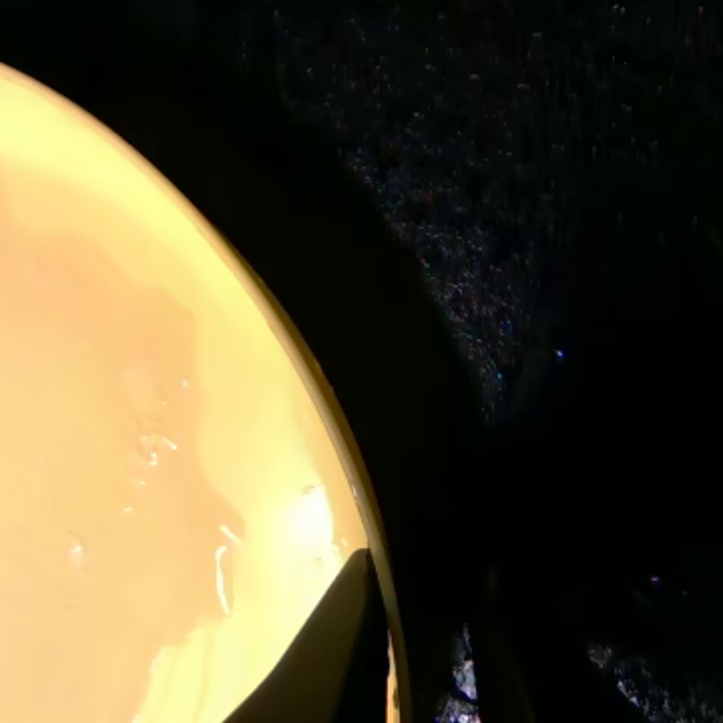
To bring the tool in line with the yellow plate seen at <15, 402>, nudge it left.
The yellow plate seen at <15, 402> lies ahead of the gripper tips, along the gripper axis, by 3.5 centimetres.
